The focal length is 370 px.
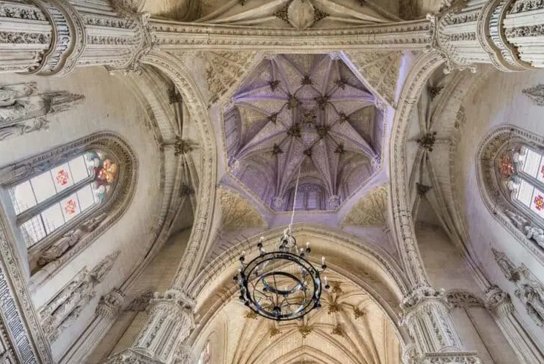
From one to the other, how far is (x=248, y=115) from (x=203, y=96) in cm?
484

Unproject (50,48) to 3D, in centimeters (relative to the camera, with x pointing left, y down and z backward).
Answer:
(365, -222, -617)

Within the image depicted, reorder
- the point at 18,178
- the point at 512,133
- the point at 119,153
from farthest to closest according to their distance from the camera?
the point at 119,153, the point at 512,133, the point at 18,178

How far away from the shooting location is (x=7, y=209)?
838 centimetres

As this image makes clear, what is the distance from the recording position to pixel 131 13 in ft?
29.0

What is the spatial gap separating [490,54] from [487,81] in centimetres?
576

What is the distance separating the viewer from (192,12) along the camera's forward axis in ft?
40.2

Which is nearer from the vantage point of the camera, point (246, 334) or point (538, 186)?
point (538, 186)

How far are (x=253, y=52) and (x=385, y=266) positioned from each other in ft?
28.0

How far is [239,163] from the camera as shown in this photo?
1617cm

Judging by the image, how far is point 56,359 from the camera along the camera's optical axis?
9.49m

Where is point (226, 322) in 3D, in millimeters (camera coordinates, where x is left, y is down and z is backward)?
(1945, 6107, -16653)

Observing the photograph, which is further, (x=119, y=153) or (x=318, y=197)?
(x=318, y=197)

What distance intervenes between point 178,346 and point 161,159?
22.2 feet

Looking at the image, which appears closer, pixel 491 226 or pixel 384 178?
pixel 491 226

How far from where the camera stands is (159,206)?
1409 centimetres

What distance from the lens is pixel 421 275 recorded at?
34.5 feet

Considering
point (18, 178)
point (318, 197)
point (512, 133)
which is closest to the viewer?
point (18, 178)

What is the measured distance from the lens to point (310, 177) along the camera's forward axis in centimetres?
1828

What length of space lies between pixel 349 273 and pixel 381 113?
6668 millimetres

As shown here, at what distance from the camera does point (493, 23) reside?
19.3ft

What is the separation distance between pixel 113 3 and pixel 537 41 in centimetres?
875

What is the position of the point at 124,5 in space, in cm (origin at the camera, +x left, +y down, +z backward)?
(364, -438, -905)
